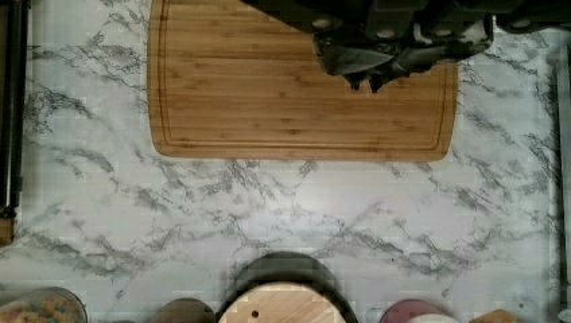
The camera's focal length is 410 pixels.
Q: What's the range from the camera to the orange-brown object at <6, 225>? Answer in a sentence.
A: The orange-brown object at <6, 225> sits about 54.1 cm away.
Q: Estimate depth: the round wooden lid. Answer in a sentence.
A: That's 36.9 cm.
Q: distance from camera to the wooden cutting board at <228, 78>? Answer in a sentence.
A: Its depth is about 56.4 cm.
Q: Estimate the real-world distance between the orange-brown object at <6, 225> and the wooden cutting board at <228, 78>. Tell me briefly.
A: ~34.7 cm
